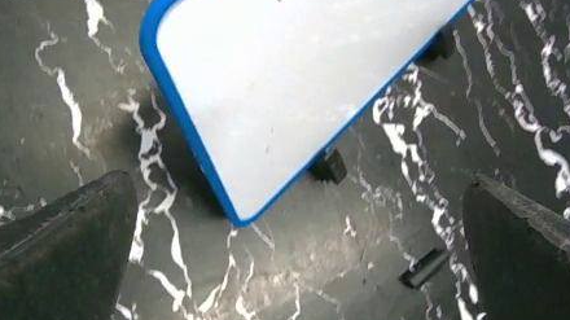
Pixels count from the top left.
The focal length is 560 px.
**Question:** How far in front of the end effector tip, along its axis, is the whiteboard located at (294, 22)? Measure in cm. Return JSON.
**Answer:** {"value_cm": 13.7}

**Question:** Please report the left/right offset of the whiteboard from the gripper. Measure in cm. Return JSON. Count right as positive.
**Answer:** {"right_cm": -0.3}

